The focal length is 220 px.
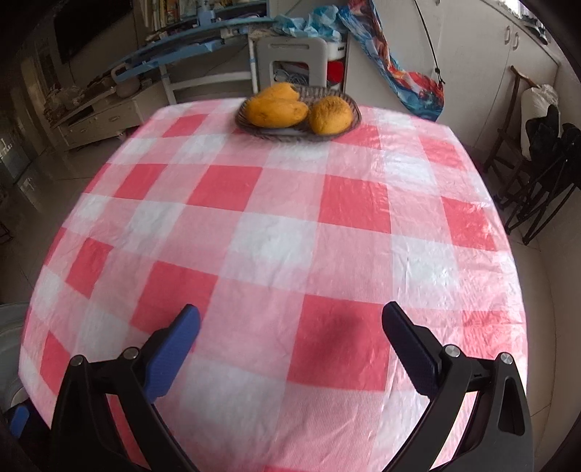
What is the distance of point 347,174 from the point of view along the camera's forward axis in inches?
7.26

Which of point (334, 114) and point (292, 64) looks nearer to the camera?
point (334, 114)

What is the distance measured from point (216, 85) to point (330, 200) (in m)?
1.41

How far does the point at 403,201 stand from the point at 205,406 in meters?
0.20

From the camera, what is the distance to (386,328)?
10.2 cm

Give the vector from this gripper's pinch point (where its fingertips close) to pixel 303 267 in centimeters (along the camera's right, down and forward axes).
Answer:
(0.7, -2.2, 1.0)

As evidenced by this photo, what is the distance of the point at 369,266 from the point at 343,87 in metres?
1.03

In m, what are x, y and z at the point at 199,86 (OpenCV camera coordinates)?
(-0.585, -1.014, 1.093)

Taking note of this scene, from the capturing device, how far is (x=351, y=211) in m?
0.16

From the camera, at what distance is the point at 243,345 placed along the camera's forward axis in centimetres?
11.4

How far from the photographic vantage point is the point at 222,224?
0.16m

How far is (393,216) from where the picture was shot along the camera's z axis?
0.16m

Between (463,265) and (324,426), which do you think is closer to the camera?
(324,426)

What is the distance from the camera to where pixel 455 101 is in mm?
681

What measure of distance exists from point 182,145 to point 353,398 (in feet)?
0.93

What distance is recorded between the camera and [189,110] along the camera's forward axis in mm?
274

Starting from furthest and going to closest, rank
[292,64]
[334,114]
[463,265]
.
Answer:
[292,64] > [334,114] > [463,265]

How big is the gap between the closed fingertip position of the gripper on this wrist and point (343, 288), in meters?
0.03

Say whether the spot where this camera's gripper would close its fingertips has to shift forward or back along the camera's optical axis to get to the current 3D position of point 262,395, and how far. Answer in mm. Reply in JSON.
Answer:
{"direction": "back", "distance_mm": 31}

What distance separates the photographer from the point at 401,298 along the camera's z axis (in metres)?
0.12

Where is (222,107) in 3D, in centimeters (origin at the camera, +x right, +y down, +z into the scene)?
(-9.7, -19.5, 26.6)

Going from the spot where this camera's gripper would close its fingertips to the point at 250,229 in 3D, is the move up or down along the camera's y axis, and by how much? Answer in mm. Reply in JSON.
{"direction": "up", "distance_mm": 47}

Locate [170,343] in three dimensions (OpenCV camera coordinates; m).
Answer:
(-0.050, 0.041, 0.076)

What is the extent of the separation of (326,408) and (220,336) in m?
0.07

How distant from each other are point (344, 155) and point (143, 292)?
208mm

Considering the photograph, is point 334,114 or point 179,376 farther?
point 334,114

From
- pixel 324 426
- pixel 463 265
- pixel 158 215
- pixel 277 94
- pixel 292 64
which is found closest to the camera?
pixel 324 426
